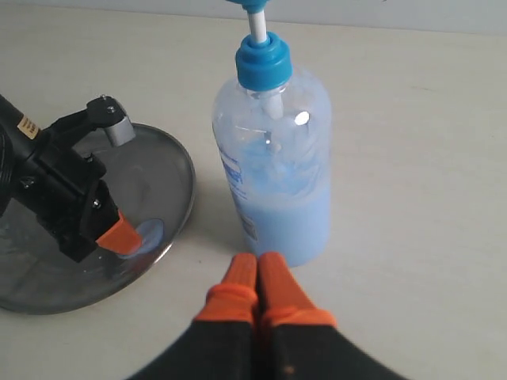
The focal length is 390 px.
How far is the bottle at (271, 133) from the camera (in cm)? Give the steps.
Real size ≈ 8.2 cm
Opposite edges: (214, 133), (330, 133)
Size in pixels = 330 - 214 = 116 px
Distance from the camera = focal length · real size / size in pixels = 390 · 8.2 / 116 = 27.6 cm
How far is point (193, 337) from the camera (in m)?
0.074
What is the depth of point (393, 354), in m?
0.323
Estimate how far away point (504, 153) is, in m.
0.433
